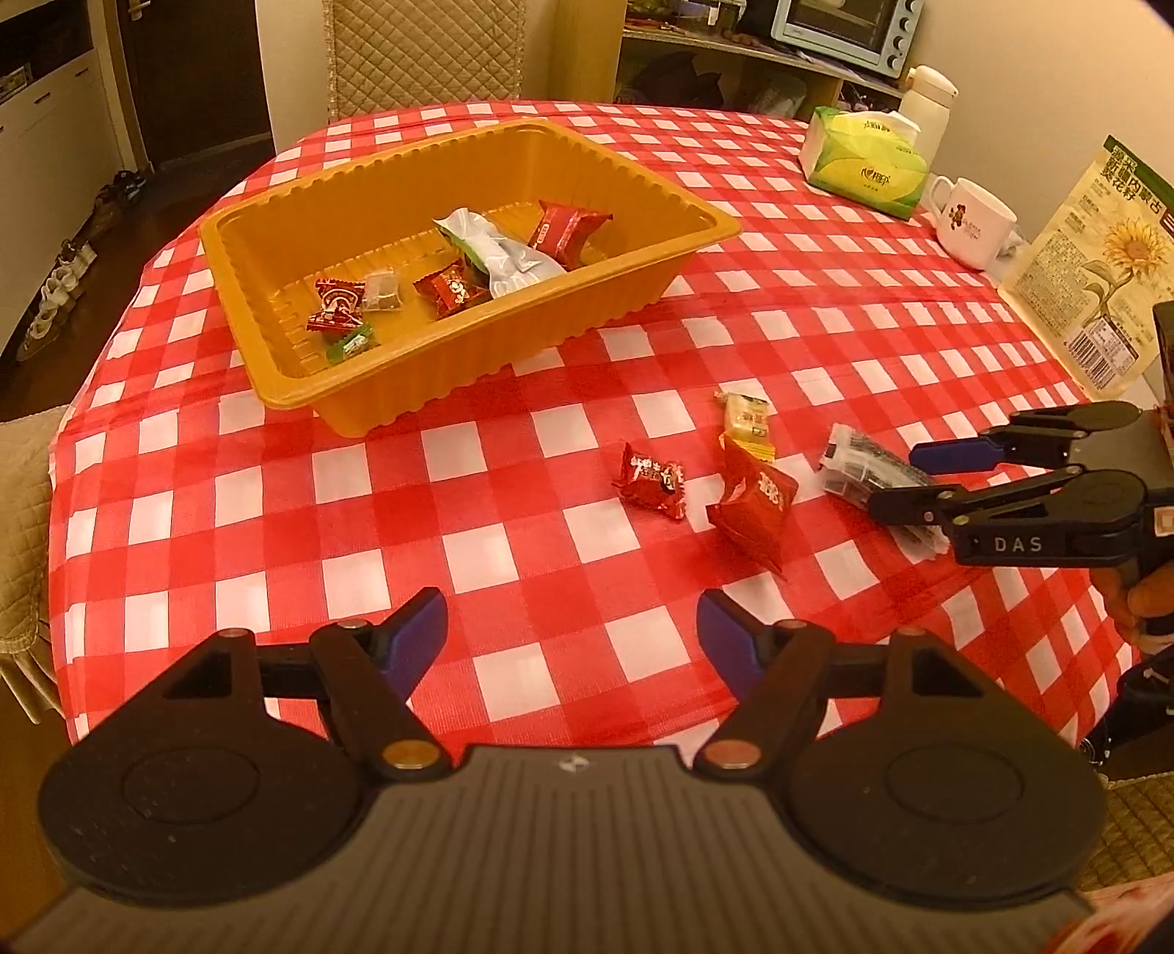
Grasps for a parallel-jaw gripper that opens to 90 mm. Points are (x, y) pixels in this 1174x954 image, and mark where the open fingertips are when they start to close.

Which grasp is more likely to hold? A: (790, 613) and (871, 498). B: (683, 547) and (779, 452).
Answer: B

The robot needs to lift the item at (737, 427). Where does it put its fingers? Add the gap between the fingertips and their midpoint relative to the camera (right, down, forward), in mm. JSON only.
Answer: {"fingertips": [[697, 544], [788, 440]], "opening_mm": 87, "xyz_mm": [84, 11, 257]}

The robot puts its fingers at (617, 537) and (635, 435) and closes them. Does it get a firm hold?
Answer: Yes

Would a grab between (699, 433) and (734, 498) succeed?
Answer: No

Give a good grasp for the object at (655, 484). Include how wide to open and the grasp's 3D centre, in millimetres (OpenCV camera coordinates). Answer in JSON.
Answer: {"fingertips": [[650, 525], [655, 452]], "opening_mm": 41, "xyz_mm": [36, 10, 255]}

